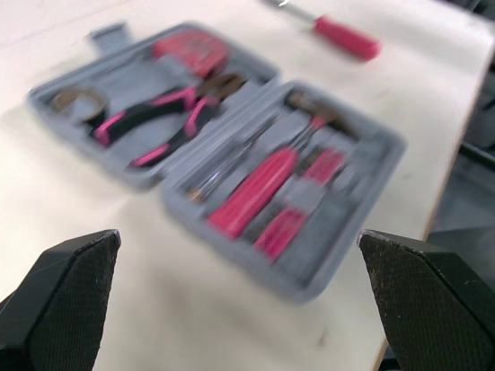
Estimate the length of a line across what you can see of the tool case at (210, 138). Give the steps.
Real span ≈ 24.7 cm
Endpoints: (87, 65), (359, 227)
Span in pixels = √((359 - 87)² + (227 - 65)²) = 317 px
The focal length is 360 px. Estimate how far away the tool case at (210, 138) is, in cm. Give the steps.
Distance from the camera = focal length × real span / span in pixels = 360 × 24.7 / 317 = 28.1 cm
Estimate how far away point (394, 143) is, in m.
0.309
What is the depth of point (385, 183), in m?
0.277
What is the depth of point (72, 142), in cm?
24.7
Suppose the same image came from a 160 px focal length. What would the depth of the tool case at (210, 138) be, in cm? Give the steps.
Distance from the camera = focal length × real span / span in pixels = 160 × 24.7 / 317 = 12.5 cm
